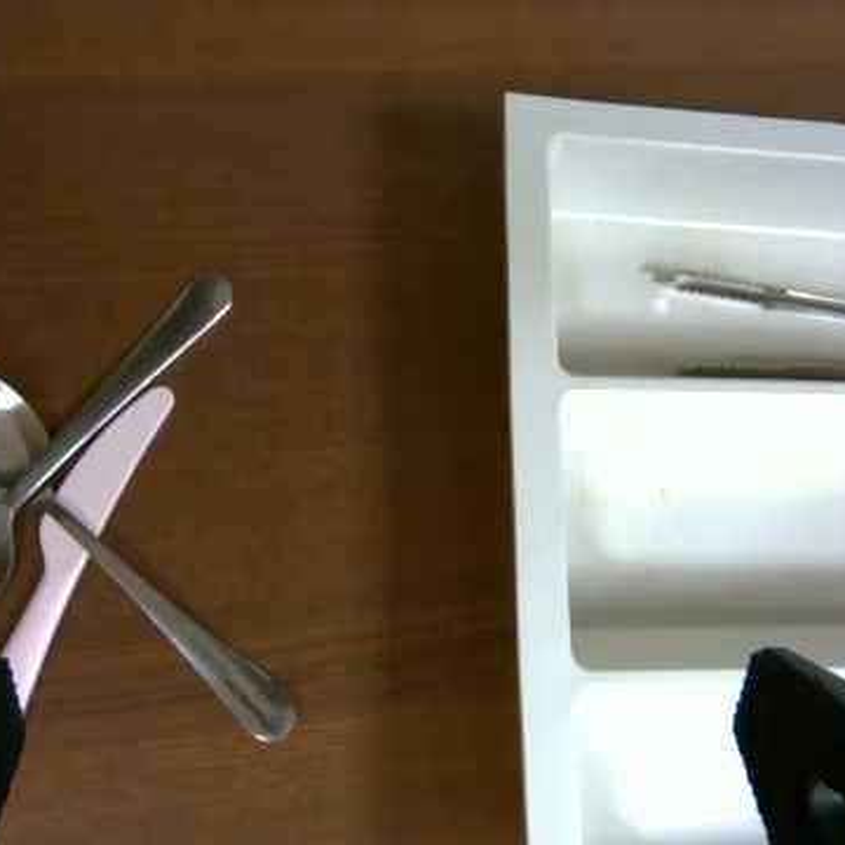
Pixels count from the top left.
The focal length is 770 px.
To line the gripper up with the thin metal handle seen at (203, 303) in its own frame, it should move 0.075 m left and 0.021 m down.
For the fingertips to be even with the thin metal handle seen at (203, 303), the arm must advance 0.233 m.
